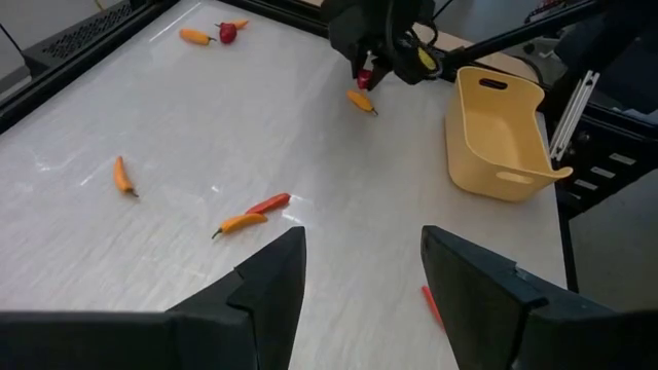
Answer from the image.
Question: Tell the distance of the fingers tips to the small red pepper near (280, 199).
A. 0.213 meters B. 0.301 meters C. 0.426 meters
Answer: B. 0.301 meters

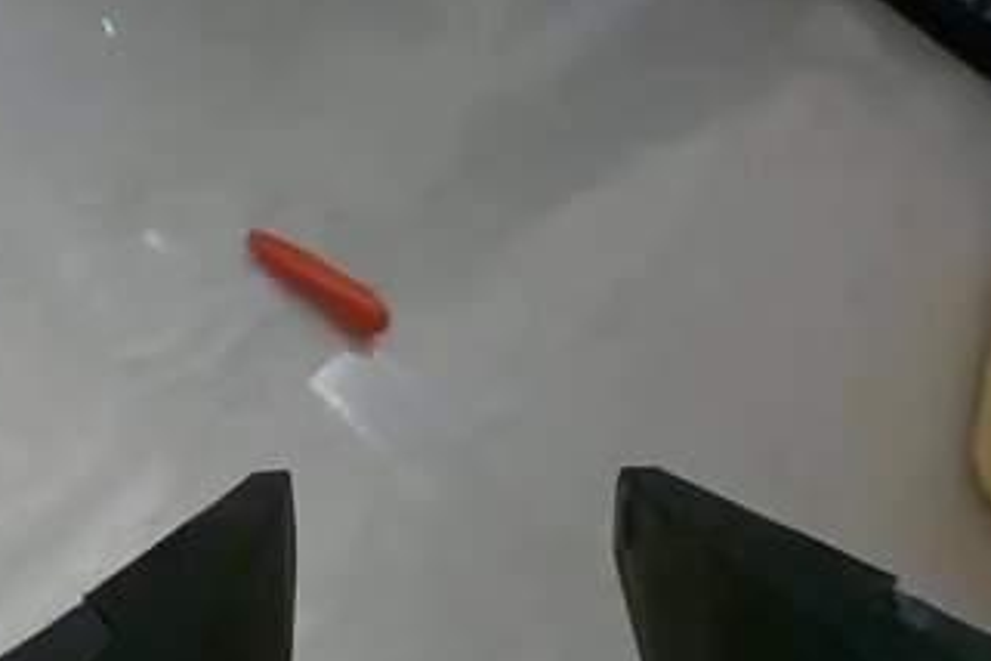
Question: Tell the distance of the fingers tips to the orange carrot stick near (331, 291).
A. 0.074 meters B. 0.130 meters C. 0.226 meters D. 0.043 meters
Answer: C. 0.226 meters

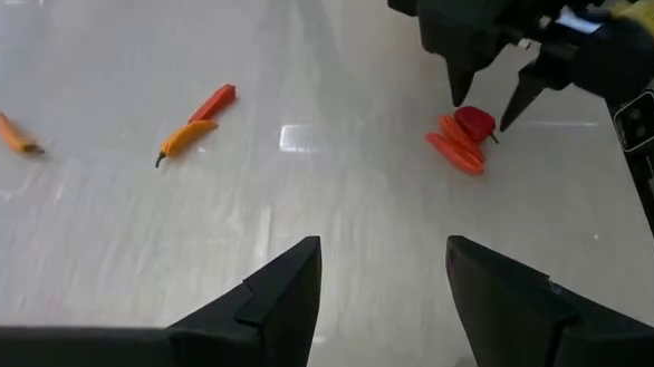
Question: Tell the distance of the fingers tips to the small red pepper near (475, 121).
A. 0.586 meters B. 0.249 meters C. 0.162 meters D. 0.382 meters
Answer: B. 0.249 meters

